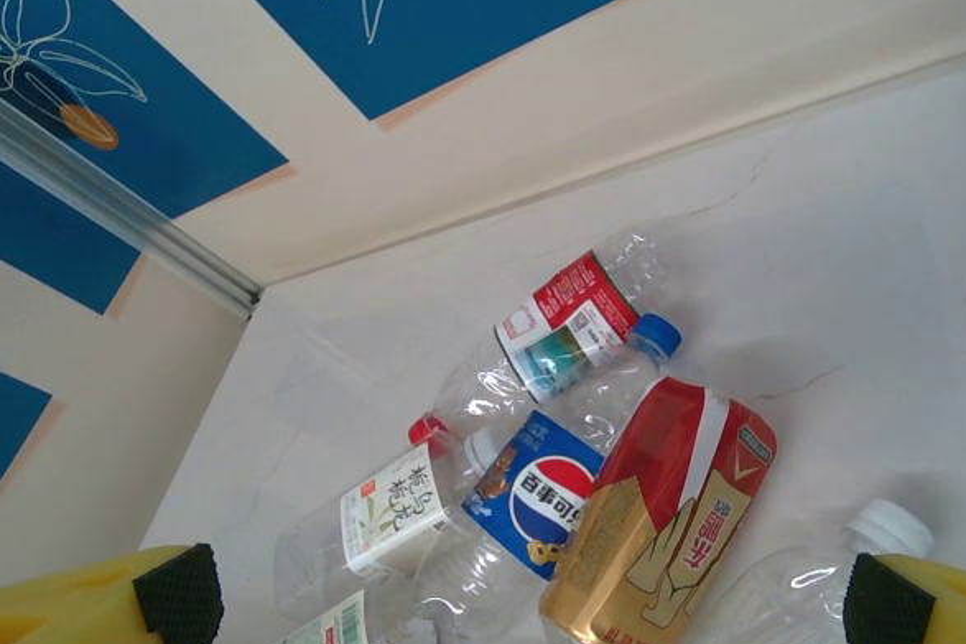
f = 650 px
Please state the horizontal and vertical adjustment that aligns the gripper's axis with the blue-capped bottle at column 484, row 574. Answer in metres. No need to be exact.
The gripper should go 0.03 metres to the left and 0.25 metres down.

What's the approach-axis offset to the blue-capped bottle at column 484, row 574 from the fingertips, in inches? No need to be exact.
10 inches.

